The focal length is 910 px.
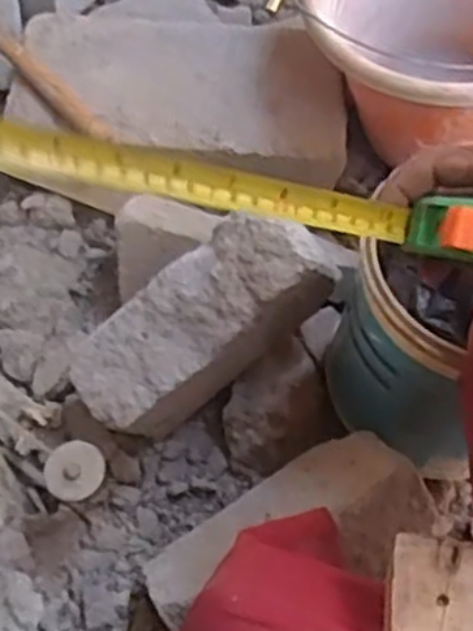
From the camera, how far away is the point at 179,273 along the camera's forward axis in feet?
2.109

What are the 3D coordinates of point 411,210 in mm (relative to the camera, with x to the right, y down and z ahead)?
(82, -49, 428)

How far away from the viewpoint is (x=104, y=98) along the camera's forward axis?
31.34 inches

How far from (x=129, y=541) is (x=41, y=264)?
240 millimetres

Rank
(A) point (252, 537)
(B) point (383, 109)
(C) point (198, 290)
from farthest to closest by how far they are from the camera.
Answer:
(B) point (383, 109)
(C) point (198, 290)
(A) point (252, 537)

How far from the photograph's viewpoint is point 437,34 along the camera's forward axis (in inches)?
34.36

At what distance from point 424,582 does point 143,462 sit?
1.036 feet

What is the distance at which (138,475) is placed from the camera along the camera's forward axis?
717 mm

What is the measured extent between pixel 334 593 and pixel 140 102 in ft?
1.515

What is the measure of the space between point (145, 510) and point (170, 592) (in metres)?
0.100

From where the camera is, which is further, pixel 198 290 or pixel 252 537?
pixel 198 290

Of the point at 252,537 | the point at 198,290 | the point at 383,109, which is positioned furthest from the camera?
the point at 383,109

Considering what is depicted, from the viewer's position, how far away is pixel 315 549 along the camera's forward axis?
582mm

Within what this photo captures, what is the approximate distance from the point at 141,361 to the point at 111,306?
0.150 meters

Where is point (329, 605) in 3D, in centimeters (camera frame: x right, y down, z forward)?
(5.3, 16.6, 50.7)

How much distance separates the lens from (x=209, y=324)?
0.635 meters

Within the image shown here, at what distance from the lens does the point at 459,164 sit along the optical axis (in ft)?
1.356

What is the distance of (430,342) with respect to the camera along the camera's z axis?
537 millimetres

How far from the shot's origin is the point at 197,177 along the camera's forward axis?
392 mm

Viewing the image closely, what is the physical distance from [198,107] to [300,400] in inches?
10.61

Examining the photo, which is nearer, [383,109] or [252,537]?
[252,537]

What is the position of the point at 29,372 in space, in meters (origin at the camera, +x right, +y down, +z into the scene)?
(-0.167, 0.047, 0.743)
